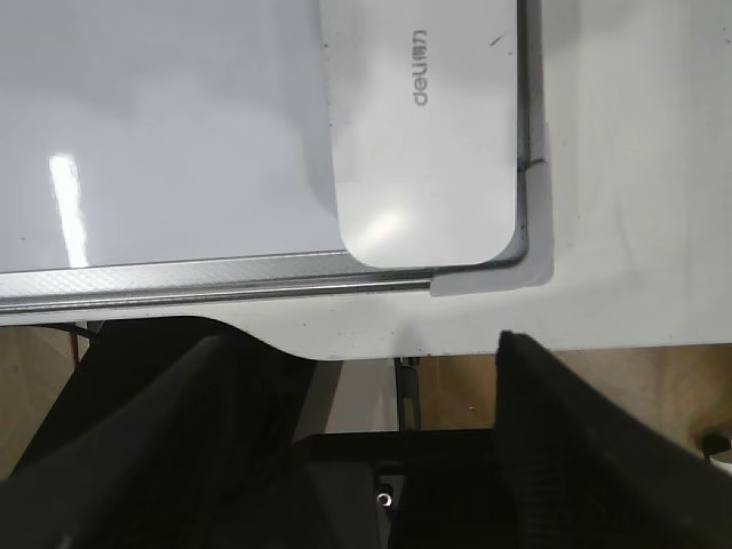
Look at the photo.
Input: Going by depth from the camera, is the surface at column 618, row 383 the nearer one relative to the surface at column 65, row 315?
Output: No.
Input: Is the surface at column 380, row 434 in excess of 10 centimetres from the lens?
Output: Yes.
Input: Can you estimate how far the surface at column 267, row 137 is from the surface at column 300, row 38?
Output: 4 centimetres.
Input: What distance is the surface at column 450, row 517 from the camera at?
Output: 22 centimetres.
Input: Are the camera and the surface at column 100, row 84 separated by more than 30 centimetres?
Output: No.
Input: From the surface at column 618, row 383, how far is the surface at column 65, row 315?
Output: 124 centimetres.
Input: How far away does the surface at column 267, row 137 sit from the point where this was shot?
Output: 22 centimetres.
